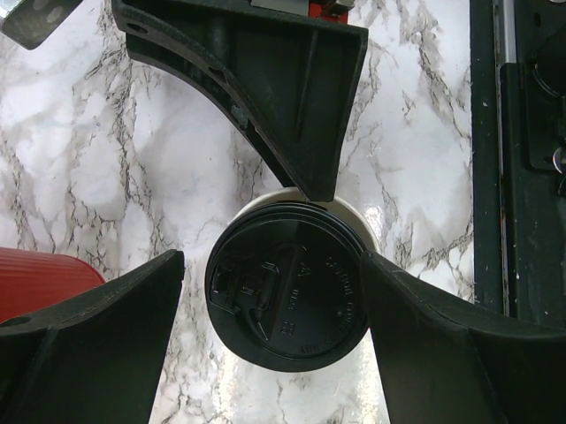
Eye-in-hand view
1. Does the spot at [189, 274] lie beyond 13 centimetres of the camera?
yes
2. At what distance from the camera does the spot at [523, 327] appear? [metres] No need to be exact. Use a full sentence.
Measured from the camera, the spot at [523, 327] is 0.07 metres away.
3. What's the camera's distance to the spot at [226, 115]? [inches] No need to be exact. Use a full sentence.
The estimated depth of the spot at [226, 115] from the camera is 7 inches.
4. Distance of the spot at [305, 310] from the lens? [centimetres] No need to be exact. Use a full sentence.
The spot at [305, 310] appears at a camera distance of 16 centimetres.
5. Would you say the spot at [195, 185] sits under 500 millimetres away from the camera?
yes
